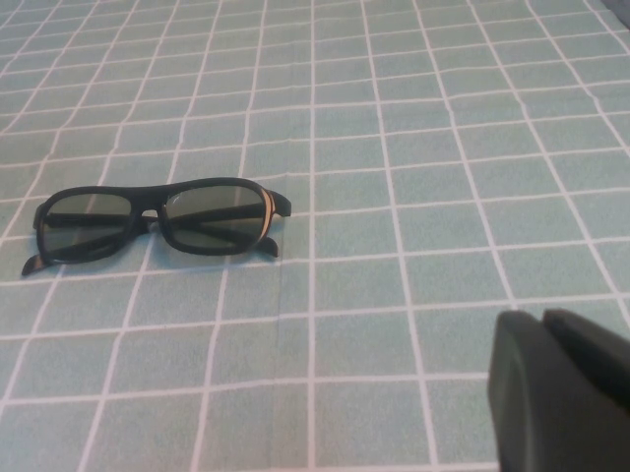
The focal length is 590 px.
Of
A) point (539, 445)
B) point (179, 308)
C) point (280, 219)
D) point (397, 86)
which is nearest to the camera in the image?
point (539, 445)

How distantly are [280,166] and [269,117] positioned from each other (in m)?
0.065

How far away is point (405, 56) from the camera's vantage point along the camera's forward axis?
0.491 m

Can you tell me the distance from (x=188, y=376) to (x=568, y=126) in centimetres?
29.2

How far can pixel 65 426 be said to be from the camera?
0.262 meters

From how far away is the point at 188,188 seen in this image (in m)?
0.338

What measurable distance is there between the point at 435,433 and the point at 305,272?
110mm

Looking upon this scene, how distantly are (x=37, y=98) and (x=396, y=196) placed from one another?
330 mm

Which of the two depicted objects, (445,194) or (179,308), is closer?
(179,308)

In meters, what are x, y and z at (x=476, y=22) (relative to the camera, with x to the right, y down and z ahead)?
(0.150, -0.194, 0.525)

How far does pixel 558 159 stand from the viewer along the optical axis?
0.368 metres

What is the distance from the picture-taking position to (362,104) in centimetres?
44.0

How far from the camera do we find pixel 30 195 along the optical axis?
0.398 metres

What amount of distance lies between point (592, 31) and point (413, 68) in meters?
0.153

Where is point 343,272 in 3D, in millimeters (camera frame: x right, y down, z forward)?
(19, 16, 314)

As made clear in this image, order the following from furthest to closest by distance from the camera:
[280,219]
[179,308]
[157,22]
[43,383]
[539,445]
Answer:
[157,22]
[280,219]
[179,308]
[43,383]
[539,445]

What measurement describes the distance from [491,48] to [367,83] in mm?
110

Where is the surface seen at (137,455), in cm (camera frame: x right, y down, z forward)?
(-7.0, 8.9, 24.8)

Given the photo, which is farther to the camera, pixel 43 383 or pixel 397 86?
pixel 397 86

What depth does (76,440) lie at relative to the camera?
0.842 feet

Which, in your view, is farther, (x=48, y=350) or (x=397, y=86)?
(x=397, y=86)

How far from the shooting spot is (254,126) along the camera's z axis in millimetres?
434

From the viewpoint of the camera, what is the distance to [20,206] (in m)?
0.390
